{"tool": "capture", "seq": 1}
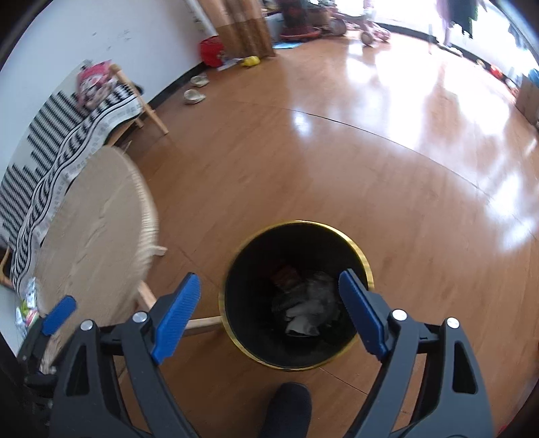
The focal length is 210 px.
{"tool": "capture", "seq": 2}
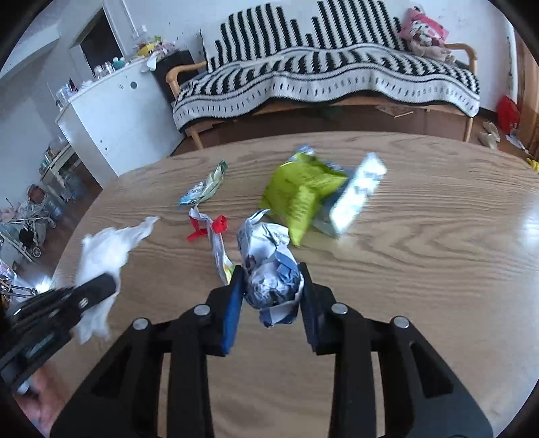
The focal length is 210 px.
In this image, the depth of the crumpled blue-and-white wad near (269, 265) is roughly 0.098 m.
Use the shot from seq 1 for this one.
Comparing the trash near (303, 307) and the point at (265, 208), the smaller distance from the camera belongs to the trash near (303, 307).
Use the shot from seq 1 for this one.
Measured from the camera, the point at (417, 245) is 0.489 m away.
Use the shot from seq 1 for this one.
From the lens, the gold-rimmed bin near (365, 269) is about 0.281 m away.
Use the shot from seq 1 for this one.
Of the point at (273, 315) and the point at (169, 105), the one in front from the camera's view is the point at (273, 315).
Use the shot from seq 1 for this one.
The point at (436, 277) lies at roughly 0.432 m from the camera.
